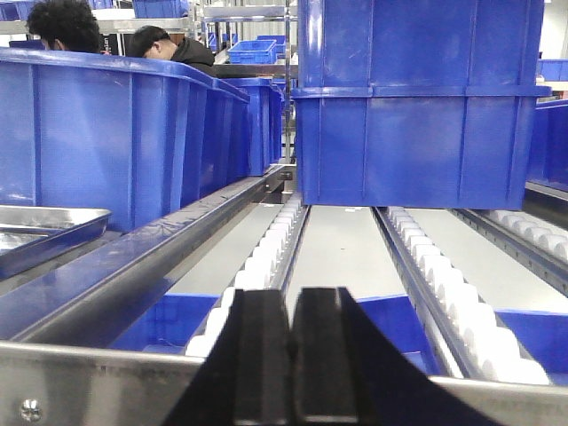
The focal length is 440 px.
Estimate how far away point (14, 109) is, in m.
0.436
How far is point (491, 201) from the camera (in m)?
0.625
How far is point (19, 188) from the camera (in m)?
0.450
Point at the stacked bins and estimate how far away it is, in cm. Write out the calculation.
Pixel: (416, 107)
Edges: (295, 104), (535, 104)
Span in the image = 535 - 295 = 240 px
Physical span ≈ 32.1 cm
Distance = focal length × physical span / span in the image = 440 × 32.1 / 240 = 58.9 cm
